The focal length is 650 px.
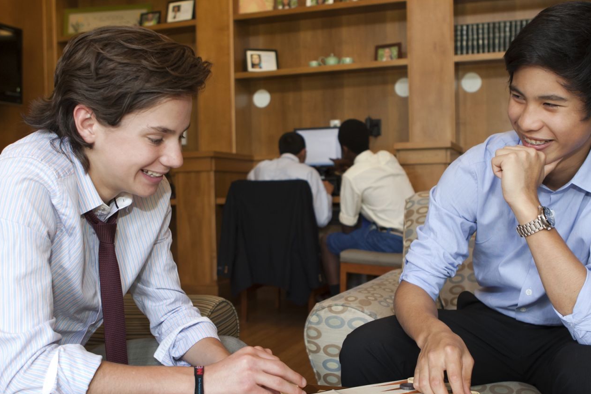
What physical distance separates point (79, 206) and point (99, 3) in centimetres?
502

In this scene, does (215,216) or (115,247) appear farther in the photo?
(215,216)

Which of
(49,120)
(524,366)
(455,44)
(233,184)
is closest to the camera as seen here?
(49,120)

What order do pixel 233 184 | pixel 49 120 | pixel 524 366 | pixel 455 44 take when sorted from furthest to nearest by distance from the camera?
pixel 455 44 → pixel 233 184 → pixel 524 366 → pixel 49 120

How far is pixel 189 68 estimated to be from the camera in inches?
44.9

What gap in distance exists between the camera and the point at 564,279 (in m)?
1.19

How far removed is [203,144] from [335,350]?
11.9 ft

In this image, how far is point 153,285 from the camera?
1345mm

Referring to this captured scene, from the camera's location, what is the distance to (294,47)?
5.14m

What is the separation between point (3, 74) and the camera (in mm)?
4721

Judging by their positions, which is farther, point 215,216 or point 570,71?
point 215,216

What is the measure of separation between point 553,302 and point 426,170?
297cm

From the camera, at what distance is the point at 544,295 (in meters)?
1.42

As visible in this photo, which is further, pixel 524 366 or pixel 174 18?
pixel 174 18

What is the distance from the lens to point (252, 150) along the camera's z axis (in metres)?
5.22

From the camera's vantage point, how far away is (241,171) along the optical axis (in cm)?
485

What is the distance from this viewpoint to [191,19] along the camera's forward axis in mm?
5007

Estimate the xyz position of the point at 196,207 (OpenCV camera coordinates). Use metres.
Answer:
(-0.67, 0.07, 4.37)

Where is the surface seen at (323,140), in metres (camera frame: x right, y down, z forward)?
(0.20, -0.41, 4.84)

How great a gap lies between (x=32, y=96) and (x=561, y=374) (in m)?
4.87

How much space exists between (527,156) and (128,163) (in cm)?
74

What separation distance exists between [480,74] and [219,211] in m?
2.08

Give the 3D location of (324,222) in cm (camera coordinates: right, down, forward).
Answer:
(17, 15, 394)
